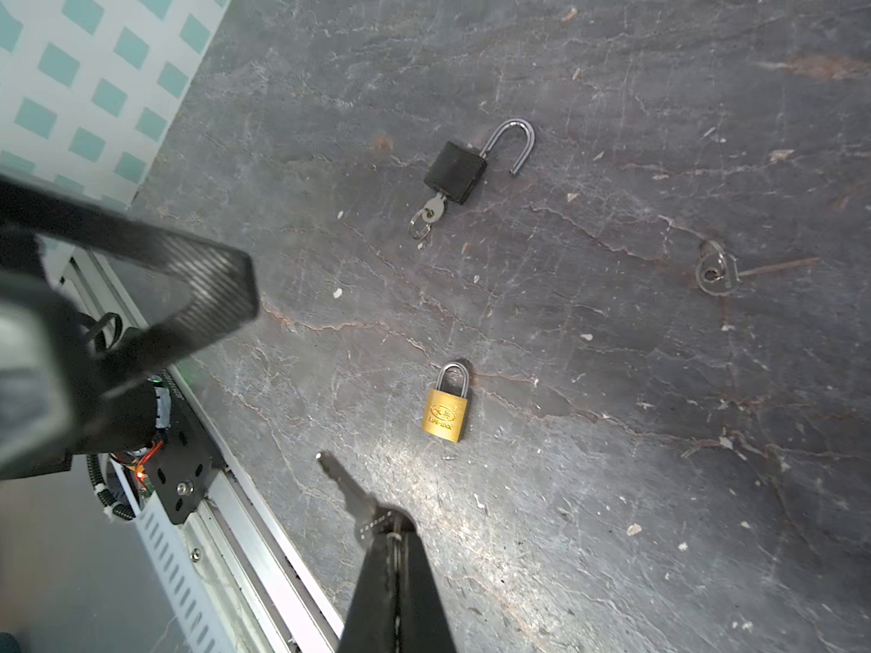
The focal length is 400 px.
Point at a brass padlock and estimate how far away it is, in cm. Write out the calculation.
Position in the image: (444, 414)
Endpoints: (439, 436), (456, 362)
Size in the image = √((456 - 439)² + (436 - 362)²) = 76 px
Real size ≈ 4.4 cm
Distance = focal length × real size / size in the image = 400 × 4.4 / 76 = 23.2 cm
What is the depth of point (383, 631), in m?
0.066
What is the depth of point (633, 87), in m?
0.219
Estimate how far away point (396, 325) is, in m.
0.270
